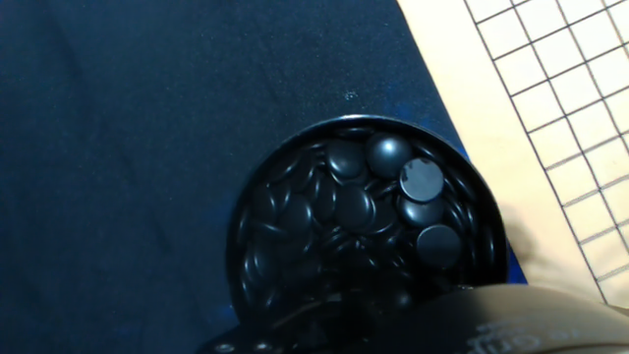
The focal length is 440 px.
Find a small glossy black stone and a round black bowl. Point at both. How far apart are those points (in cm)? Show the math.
Small glossy black stone: at (420, 176), depth ≈ 20.5 cm
Round black bowl: at (489, 271), depth ≈ 20.4 cm
Difference in the image plane ≈ 5.4 cm
Depth difference = 20.5 − 20.4 = 0.1 cm
Total distance = √(difference in the image plane² + depth difference²) = √(5.4² + 0.1²) = 5.4 cm
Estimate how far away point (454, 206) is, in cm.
20.9
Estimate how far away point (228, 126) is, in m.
0.253
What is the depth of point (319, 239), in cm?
21.2
